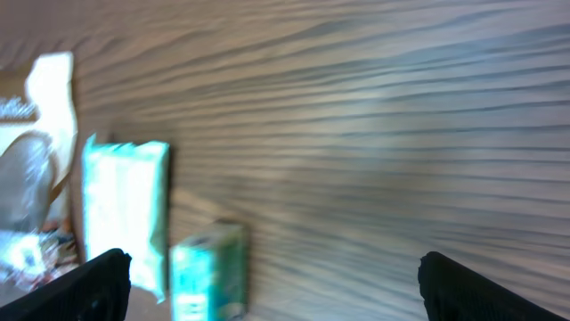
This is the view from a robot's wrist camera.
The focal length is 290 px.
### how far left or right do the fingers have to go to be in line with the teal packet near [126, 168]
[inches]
Left 4.6 inches

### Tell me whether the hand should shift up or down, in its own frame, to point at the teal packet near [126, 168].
Down

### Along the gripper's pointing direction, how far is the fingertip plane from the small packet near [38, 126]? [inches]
7.3 inches

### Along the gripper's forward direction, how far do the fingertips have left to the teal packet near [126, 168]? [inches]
4.6 inches

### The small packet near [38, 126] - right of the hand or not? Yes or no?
No

